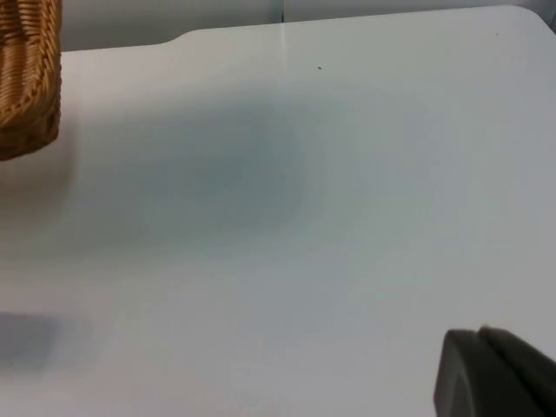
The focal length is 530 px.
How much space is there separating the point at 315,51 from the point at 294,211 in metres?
0.281

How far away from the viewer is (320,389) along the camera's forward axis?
390 millimetres

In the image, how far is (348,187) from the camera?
1.733 feet

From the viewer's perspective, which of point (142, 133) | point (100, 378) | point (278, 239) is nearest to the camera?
point (100, 378)

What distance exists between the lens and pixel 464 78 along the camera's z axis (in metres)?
0.641

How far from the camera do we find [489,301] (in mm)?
436

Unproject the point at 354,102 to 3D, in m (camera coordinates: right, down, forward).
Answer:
(0.090, -0.141, 0.617)

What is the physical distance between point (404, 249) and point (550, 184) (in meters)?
0.171

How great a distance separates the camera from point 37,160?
1.850ft

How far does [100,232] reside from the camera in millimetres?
499

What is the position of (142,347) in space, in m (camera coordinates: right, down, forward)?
(-0.106, 0.098, 0.419)

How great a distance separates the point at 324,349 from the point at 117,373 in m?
0.159

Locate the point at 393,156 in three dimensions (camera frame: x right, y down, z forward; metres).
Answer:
(0.121, -0.070, 0.555)

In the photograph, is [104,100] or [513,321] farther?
[104,100]

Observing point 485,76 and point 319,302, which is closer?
point 319,302

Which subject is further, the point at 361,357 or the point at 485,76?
the point at 485,76

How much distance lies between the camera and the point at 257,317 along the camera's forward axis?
1.421 ft

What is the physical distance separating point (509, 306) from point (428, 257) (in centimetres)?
7.5

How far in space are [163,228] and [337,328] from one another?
191 millimetres

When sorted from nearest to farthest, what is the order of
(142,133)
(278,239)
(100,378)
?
(100,378) < (278,239) < (142,133)

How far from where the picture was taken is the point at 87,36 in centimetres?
75.2

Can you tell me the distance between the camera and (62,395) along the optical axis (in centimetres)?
39.5

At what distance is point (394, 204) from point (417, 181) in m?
0.041
